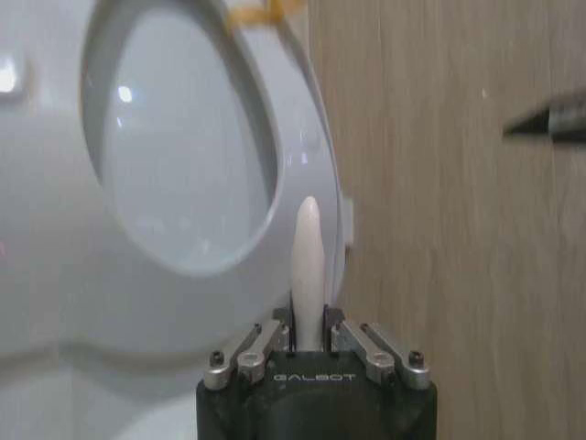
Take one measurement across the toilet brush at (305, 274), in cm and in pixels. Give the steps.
Real size ~ 2.0 cm
Edge pixels: (291, 274), (324, 274)
Size in pixels = 324 - 291 = 33 px
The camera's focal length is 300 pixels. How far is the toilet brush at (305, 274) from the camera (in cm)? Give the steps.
Distance = focal length * real size / size in pixels = 300 * 2.0 / 33 = 18.2 cm
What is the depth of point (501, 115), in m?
0.51
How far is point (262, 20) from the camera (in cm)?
41.5
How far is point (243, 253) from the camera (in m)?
0.32
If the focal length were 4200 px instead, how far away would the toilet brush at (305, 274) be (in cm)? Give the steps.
Distance = focal length * real size / size in pixels = 4200 * 2.0 / 33 = 254.5 cm
